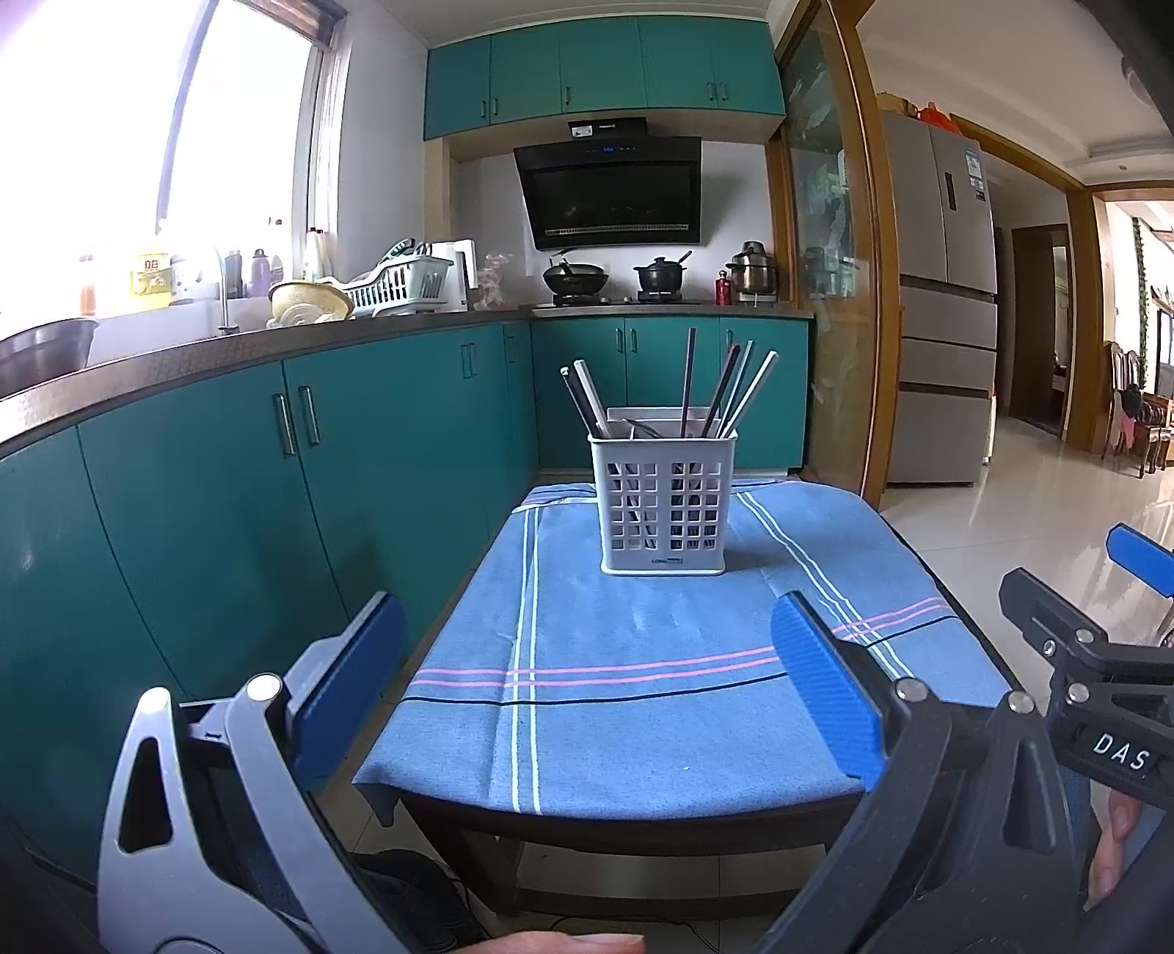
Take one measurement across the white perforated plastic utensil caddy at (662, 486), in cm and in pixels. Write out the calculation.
True size ≈ 18.4 cm
Edges: (662, 407), (662, 574)
Size in pixels = 574 - 407 = 167 px
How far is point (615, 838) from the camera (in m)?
0.219
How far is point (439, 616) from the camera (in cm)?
109.5
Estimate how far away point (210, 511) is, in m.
0.430
